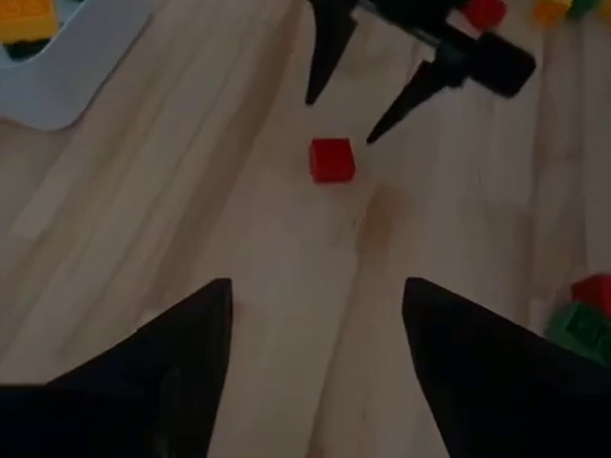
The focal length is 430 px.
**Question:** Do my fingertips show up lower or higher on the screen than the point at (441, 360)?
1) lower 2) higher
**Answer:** 2) higher

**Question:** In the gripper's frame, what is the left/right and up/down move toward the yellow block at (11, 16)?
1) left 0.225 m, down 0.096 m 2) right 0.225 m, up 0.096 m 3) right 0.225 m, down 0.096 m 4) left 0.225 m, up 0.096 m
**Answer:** 4) left 0.225 m, up 0.096 m

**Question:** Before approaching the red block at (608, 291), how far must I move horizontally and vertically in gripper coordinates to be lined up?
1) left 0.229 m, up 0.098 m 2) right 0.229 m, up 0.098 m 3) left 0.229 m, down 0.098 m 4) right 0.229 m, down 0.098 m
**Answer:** 4) right 0.229 m, down 0.098 m

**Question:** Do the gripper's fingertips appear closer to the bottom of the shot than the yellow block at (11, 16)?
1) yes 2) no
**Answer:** 1) yes

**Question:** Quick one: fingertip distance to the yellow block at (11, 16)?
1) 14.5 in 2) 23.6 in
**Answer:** 1) 14.5 in

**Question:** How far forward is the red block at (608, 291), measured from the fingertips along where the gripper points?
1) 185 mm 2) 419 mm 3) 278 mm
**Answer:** 1) 185 mm

